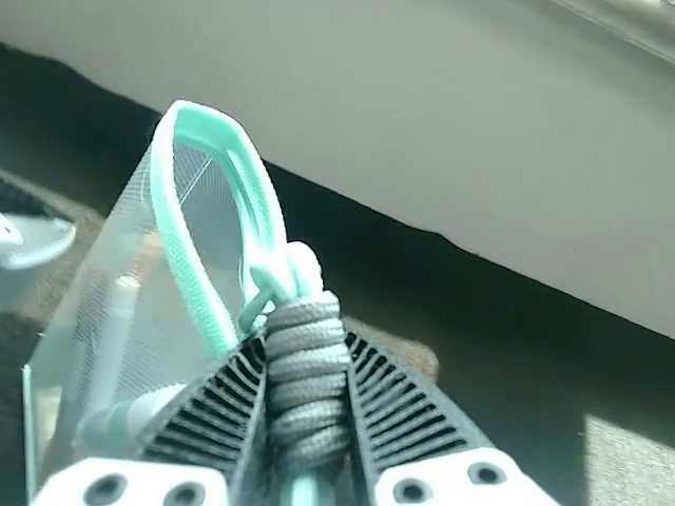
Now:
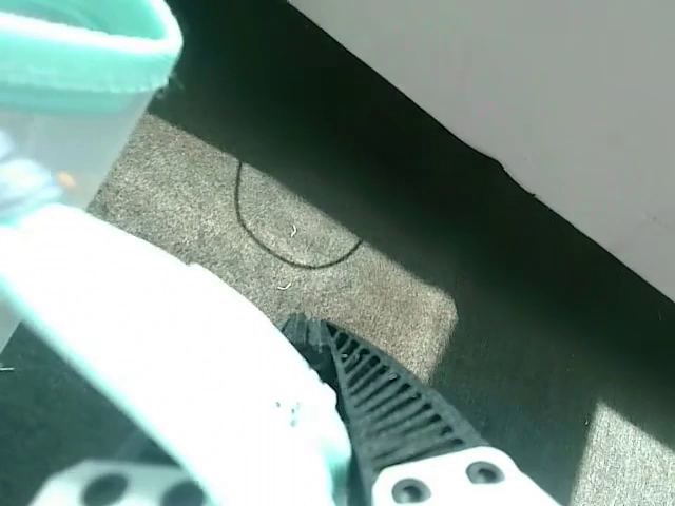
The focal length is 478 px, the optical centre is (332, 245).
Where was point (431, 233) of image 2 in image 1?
[400, 299]
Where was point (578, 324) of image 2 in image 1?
[547, 352]
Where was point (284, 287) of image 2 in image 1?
hidden
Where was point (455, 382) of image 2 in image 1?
hidden
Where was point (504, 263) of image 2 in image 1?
[468, 313]
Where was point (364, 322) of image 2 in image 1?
hidden
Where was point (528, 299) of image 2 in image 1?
[497, 339]
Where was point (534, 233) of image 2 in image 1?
[487, 286]
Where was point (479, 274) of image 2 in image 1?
[449, 325]
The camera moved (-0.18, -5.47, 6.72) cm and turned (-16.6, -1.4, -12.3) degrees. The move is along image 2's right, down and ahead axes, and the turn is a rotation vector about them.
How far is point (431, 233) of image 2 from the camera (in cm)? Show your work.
Same point in image 1: (400, 299)
Lens distortion: small
Without the rotation = (400, 299) rotated by (16.6, 1.4, 12.3) degrees = (414, 175)
Parallax in y = 175 - 233 = -58 px
Pixels from centre = 175 - 245 = -70 px
Depth = (focal length · move down - pixels from centre · move ahead) / parallax = (478 · (-5.47) - (-70) · 6.72) / (-58) = (-2614.66 - (-470.4)) / (-58) = -2144.26 / (-58) = 37.0 cm
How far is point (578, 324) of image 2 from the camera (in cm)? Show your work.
Same point in image 1: (547, 352)
Lens distortion: small
Without the rotation = (547, 352) rotated by (16.6, 1.4, 12.3) degrees = (541, 256)
Parallax in y = 256 - 324 = -68 px
Pixels from centre = 256 - 245 = 11 px
Depth = (focal length · move down - pixels from centre · move ahead) / parallax = (478 · (-5.47) - 11 · 6.72) / (-68) = (-2614.66 - 73.92) / (-68) = -2688.58 / (-68) = 39.5 cm
